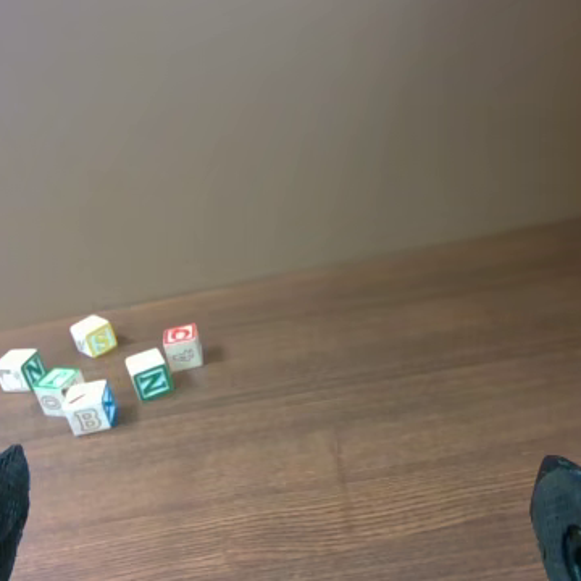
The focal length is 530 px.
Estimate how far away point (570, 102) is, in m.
0.586
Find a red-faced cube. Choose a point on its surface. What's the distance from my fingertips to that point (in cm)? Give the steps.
Where the fingertips would meet: at (279, 481), depth ≈ 9.5 cm
Red-faced cube: at (183, 347), depth ≈ 47.5 cm
Forward = object depth − fingertip depth = 47.5 − 9.5 = 38.0 cm
Right of the fingertips ≈ -8.8 cm
Down from the fingertips ≈ 1.8 cm
Total distance = √(forward² + right² + down²) = √(38.0² + (-8.8)² + 1.8²) = 39.0 cm
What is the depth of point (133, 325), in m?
0.582
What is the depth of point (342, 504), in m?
0.317
